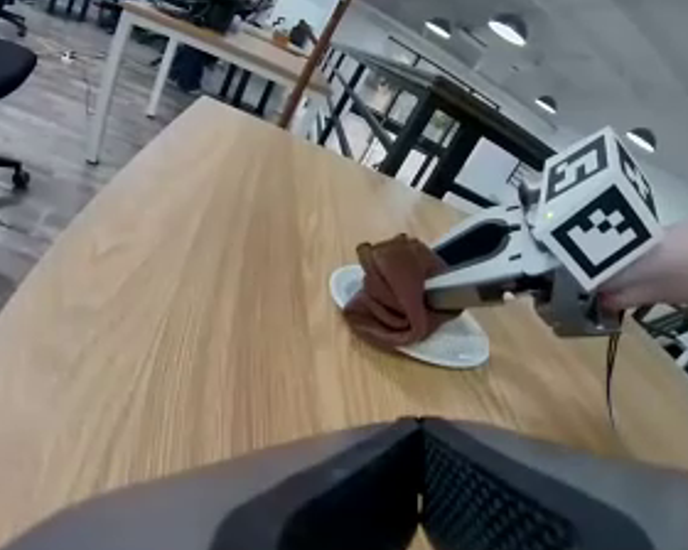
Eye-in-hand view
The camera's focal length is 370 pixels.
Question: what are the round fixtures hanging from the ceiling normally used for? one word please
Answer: lighting

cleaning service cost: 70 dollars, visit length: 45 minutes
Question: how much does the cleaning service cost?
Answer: 70 dollars

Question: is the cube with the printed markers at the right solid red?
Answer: no, the cube is white with black patterns on it.

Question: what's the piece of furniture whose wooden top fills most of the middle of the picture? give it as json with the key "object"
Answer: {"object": "table"}

Question: Hey, which is nearer the camera, the plate at 465,342 or the cloth at 389,290?
Answer: The cloth.

